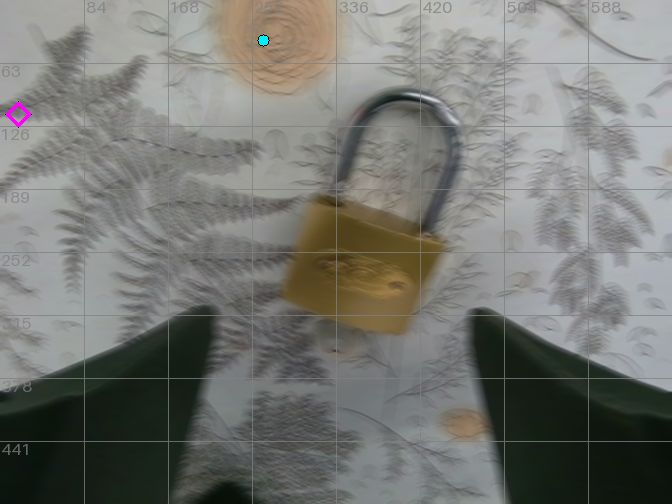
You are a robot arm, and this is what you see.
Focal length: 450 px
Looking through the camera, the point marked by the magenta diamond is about 6 inches away.
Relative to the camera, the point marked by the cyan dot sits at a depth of 6 inches.
